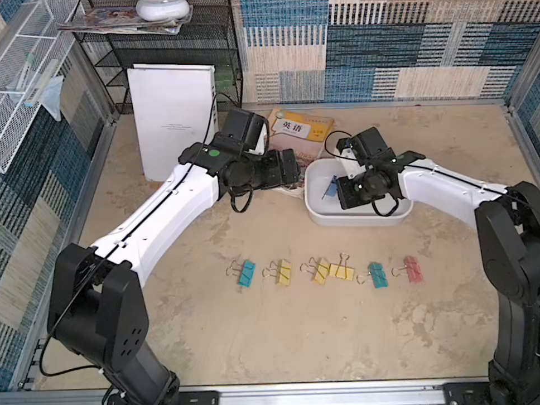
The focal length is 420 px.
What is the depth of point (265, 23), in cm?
106.2
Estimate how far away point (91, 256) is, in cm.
46.0
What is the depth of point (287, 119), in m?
1.19
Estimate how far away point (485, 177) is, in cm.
107.3
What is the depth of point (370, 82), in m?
1.22
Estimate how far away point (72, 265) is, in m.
0.45
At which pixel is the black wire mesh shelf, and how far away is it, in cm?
(207, 38), 110.0 cm
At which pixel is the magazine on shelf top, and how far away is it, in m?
(125, 19), 0.920 m
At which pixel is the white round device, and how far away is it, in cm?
(160, 7), 87.9 cm
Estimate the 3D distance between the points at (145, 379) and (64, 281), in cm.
23.0
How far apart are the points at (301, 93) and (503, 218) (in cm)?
79.0
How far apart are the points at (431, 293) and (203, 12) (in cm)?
82.9
